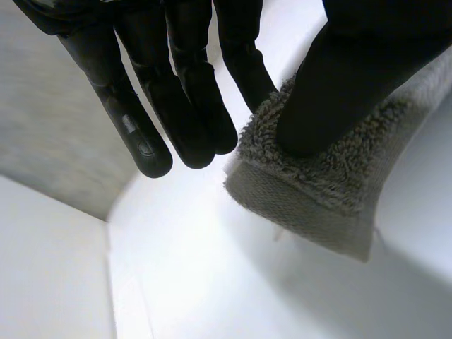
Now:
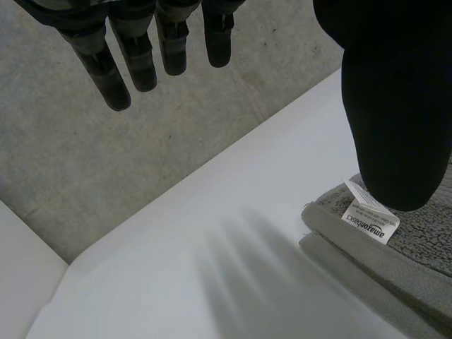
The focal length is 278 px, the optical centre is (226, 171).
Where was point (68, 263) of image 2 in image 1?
[104, 220]
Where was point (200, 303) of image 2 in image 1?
[232, 204]
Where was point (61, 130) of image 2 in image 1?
[54, 113]
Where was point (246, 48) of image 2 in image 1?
out of view
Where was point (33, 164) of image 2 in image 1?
[43, 151]
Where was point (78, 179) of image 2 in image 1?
[85, 151]
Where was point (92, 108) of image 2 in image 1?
[73, 85]
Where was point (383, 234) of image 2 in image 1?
moved
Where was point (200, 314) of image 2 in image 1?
[234, 209]
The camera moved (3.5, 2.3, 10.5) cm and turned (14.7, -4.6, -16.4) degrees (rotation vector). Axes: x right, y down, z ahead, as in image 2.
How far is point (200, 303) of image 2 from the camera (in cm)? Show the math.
In image 1: (232, 204)
Lens distortion: small
With the camera's turn undone = (232, 204) rotated by (-14.7, 4.6, 16.4) degrees = (234, 283)
Parallax in x = 234 − 200 = 34 px
Pixels from centre = 234 − 226 = 8 px
Depth = (focal length × move right − pixels from centre × move ahead) ÷ parallax = (278 × 3.5 − 8 × 10.5) ÷ 34 = (973 − 84) ÷ 34 = 889 ÷ 34 = 26.1 cm
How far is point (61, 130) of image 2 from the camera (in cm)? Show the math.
In image 1: (54, 113)
Lens distortion: small
With the camera's turn undone = (54, 113) rotated by (-14.7, 4.6, 16.4) degrees = (101, 146)
Parallax in x = 101 − 61 = 40 px
Pixels from centre = 101 − 226 = -125 px
Depth = (focal length × move right − pixels from centre × move ahead) ÷ parallax = (278 × 3.5 − (-125) × 10.5) ÷ 40 = (973 − (-1312.5)) ÷ 40 = 2285.5 ÷ 40 = 57.1 cm
